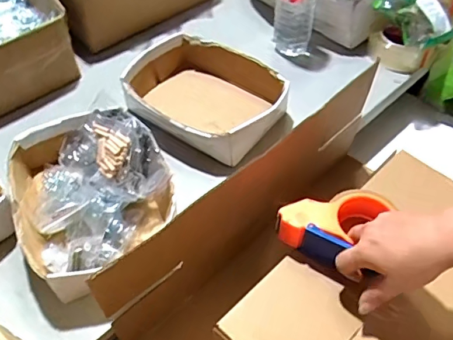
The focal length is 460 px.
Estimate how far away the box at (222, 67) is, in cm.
73.9
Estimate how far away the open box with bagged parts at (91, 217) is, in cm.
61.4
